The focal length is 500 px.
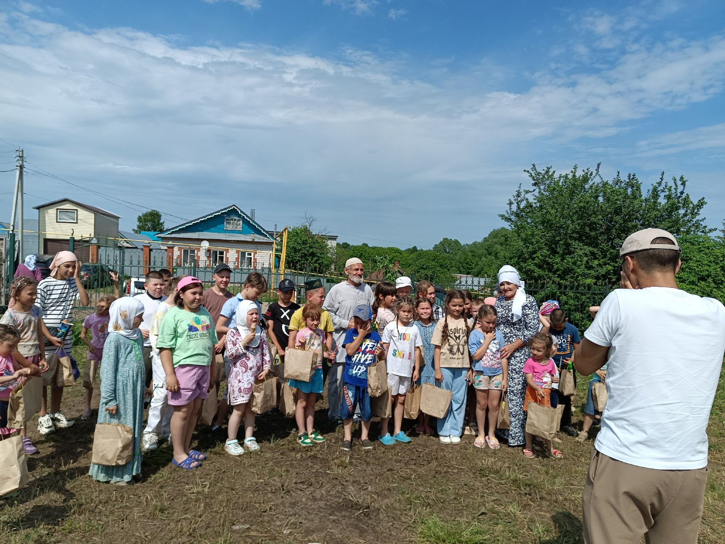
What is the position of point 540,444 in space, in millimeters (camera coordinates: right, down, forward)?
(2049, 1984, 5754)

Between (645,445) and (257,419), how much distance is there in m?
4.95

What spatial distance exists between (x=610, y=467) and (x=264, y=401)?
3.64 metres

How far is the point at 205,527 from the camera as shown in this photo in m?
3.62

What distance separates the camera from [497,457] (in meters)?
5.23

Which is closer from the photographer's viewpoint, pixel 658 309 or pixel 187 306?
pixel 658 309

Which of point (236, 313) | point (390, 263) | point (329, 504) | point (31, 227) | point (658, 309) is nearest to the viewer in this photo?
point (658, 309)

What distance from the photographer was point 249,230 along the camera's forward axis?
140 ft

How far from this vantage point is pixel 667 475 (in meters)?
2.05

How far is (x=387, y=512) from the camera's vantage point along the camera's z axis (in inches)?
155

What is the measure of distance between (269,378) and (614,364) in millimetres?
3726

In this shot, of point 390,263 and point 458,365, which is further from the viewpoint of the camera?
point 390,263

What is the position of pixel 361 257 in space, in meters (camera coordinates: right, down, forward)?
(-0.11, -1.21, 40.50)

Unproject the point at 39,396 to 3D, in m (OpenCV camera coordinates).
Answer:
(-2.89, 1.11, 4.49)

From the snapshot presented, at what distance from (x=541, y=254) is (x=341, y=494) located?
10.5 m

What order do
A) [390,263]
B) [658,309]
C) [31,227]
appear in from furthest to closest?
[31,227], [390,263], [658,309]

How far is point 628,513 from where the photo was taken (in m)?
2.09

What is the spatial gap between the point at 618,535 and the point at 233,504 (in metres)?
2.90

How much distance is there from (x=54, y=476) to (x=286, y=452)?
204 cm

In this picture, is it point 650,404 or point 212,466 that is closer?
point 650,404

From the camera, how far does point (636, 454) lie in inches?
81.7

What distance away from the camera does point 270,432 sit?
5730 millimetres

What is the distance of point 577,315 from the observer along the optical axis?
38.4ft
